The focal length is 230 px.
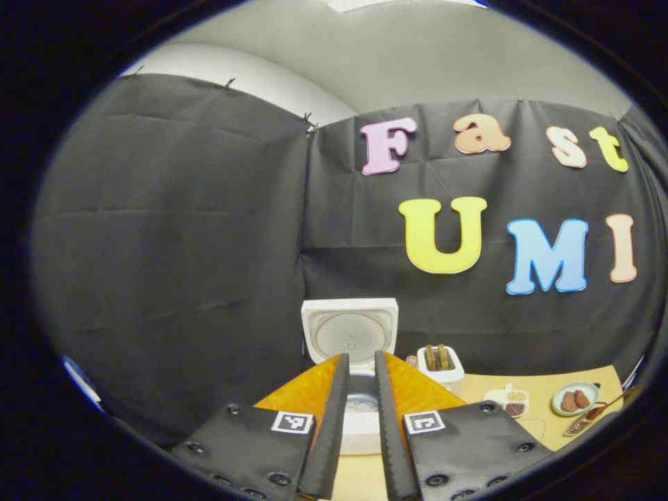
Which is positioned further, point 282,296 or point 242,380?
point 282,296

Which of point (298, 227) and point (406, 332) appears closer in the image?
point (406, 332)

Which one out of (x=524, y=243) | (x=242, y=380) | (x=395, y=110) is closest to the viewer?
(x=524, y=243)

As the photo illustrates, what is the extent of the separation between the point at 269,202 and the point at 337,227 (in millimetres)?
402

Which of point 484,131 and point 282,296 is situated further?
point 282,296

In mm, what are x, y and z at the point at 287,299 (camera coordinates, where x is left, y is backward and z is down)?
(258, -1170, 301)

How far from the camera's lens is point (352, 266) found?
1.116 metres

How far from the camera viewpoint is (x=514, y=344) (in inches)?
24.32

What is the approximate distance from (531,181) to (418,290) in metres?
0.760

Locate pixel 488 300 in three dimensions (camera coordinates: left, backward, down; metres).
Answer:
(-0.620, -0.722, 0.233)

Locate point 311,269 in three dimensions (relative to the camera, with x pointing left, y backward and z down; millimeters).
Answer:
(132, -1269, 124)

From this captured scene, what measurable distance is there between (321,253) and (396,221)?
1.539 ft

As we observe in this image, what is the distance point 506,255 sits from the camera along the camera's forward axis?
0.688 m

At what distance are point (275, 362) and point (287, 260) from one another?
0.646 m

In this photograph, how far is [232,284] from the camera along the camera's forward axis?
92.3cm

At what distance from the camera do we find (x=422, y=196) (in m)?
0.928

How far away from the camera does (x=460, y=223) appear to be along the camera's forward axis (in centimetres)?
80.7

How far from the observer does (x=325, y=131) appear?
4.438 feet

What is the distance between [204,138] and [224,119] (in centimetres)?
19.0

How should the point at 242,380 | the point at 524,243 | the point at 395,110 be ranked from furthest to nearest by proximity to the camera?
the point at 395,110, the point at 242,380, the point at 524,243

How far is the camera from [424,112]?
2.989ft

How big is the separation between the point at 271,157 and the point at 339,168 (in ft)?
1.358

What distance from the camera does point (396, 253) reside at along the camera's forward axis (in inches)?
38.71
